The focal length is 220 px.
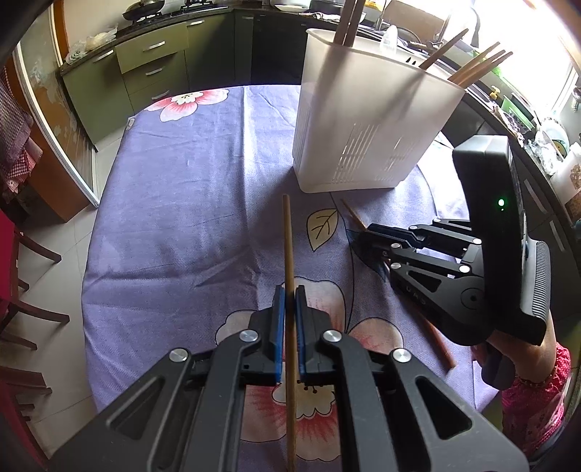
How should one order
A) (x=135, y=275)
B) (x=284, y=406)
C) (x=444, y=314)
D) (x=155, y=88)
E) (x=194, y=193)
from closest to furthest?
(x=444, y=314) < (x=284, y=406) < (x=135, y=275) < (x=194, y=193) < (x=155, y=88)

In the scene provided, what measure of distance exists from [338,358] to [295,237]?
147 millimetres

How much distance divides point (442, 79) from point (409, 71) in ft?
0.119

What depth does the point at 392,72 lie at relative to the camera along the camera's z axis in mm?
107

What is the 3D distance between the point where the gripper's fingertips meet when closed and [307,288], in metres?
0.060

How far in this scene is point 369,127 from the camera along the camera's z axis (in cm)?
15.6

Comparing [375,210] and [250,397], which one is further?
[375,210]

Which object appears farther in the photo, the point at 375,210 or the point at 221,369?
the point at 375,210

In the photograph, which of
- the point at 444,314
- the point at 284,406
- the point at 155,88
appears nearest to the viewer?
the point at 444,314

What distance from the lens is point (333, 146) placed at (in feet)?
0.565

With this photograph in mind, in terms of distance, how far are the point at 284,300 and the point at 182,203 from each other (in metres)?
0.163

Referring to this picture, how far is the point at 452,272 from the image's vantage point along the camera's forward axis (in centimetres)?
11.3

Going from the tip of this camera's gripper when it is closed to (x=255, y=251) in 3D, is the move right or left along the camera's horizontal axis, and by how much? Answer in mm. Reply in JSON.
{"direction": "left", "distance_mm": 29}

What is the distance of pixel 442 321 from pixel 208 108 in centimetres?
38.8

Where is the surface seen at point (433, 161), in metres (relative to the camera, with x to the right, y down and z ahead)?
(0.241, -0.127, 0.299)

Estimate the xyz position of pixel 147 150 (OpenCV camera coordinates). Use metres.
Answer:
(-0.194, -0.121, 0.247)

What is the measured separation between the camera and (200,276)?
0.182 metres

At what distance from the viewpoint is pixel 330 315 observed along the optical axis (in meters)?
0.178

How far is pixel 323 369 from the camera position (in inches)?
2.61

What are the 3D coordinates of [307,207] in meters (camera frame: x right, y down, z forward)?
(0.019, -0.031, 0.225)

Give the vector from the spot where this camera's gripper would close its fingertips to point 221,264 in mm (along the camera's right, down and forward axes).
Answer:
(-58, -11, 58)

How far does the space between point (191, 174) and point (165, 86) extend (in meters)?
1.610

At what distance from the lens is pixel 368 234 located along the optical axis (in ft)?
0.659

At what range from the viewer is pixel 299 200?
8.97 inches

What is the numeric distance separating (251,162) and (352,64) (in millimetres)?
166

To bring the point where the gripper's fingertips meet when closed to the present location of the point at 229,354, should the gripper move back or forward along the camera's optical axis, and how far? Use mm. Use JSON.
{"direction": "back", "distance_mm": 62}
